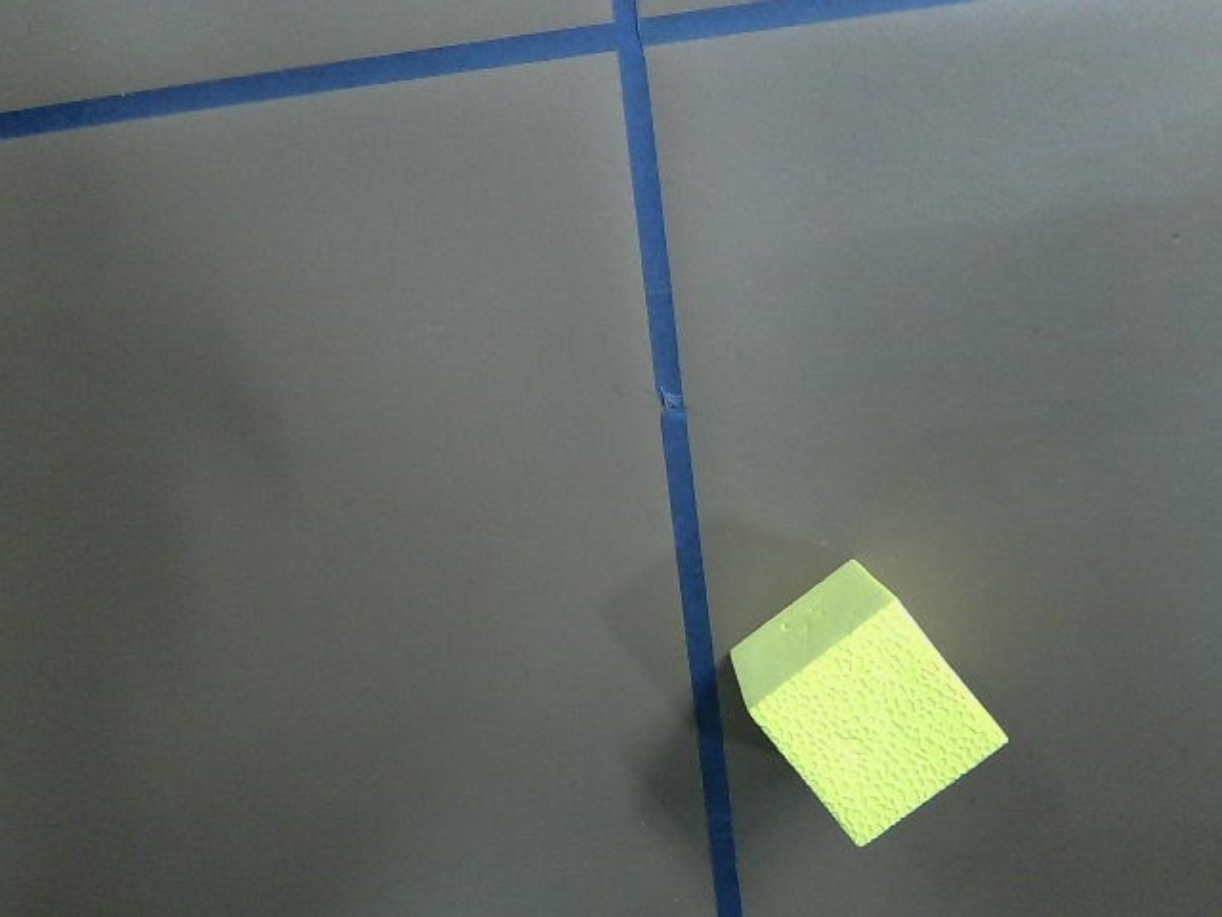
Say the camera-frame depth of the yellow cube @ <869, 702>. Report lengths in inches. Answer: 11.0
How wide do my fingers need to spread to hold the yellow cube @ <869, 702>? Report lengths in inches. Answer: 3.2
